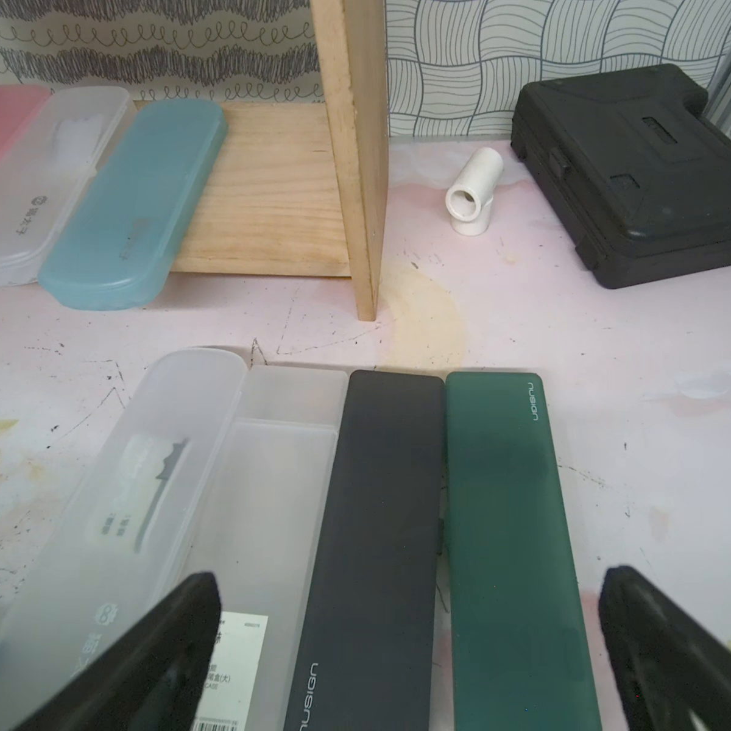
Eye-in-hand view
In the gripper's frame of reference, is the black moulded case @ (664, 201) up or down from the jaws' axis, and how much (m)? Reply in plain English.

The TCP, moving up or down in gripper coordinates to center on the black moulded case @ (664, 201), needs to go 0.046 meters up.

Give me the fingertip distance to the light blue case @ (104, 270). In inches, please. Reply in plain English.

The light blue case @ (104, 270) is located 11.0 inches from the end effector's fingertips.

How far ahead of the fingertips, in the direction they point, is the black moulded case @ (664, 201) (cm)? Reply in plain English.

The remaining forward travel before the fingers are even with the black moulded case @ (664, 201) is 28.6 centimeters.

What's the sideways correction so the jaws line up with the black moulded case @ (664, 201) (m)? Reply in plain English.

The sideways correction needed to align the end effector with the black moulded case @ (664, 201) is 0.206 meters right.

